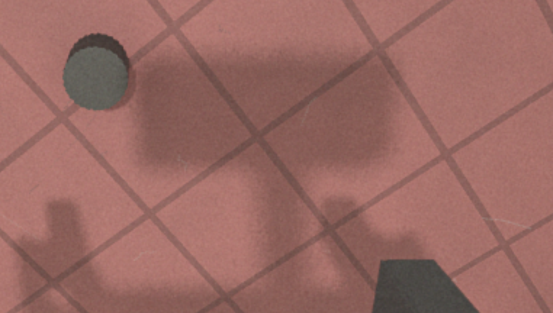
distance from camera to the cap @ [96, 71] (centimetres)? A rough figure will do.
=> Roughly 22 centimetres from the viewpoint.
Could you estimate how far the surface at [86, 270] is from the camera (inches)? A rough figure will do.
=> Roughly 11 inches.
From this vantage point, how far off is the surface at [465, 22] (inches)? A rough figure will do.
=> It's 10 inches away.
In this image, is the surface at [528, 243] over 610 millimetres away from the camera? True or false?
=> False
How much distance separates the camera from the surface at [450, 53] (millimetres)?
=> Around 261 millimetres.
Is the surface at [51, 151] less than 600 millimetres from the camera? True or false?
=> True
